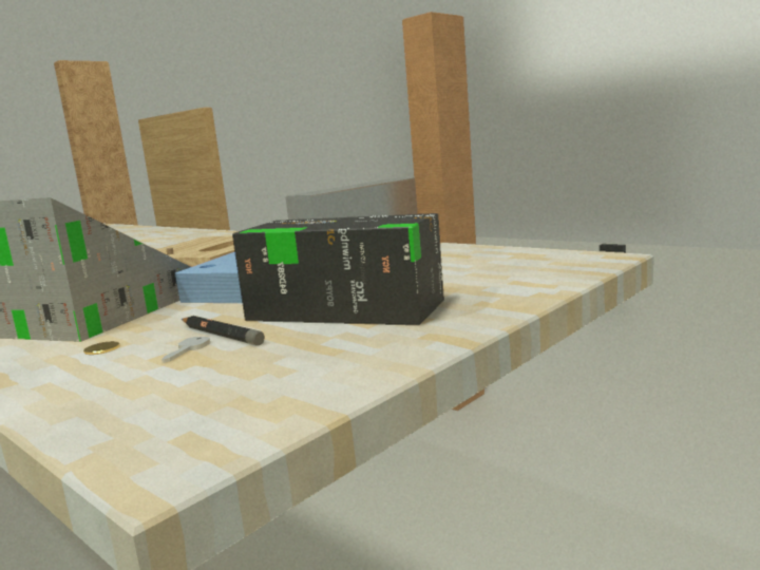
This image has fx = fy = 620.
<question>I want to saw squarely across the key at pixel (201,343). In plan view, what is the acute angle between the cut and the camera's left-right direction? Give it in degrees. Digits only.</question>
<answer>20</answer>
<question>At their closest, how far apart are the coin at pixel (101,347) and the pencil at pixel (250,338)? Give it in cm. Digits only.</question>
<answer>4.9</answer>
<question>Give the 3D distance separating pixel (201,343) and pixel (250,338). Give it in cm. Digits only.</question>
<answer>3.7</answer>
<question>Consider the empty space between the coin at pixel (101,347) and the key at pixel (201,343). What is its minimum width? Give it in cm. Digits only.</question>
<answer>5.0</answer>
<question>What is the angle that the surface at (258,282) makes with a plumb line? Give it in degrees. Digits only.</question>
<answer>0</answer>
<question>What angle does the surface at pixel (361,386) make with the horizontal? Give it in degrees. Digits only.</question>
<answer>0</answer>
